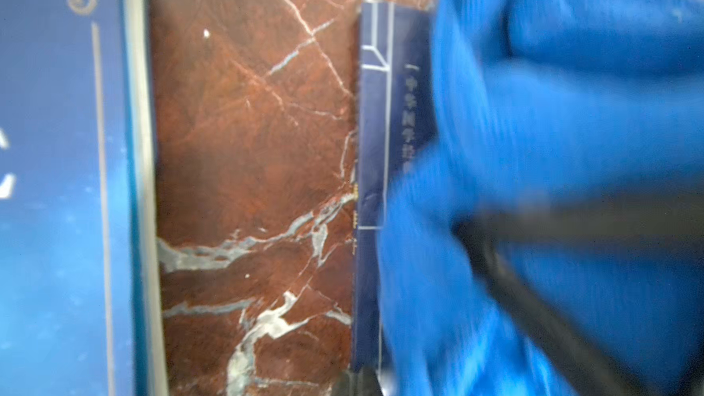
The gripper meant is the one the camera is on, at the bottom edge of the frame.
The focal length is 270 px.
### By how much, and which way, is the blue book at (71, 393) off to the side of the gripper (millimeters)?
Left: 66 millimeters.

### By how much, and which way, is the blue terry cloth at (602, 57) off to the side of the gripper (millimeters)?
Right: 66 millimeters.

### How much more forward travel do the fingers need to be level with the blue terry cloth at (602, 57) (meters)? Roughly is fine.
0.02 meters.

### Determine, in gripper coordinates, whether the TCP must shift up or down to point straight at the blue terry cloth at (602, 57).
Up.

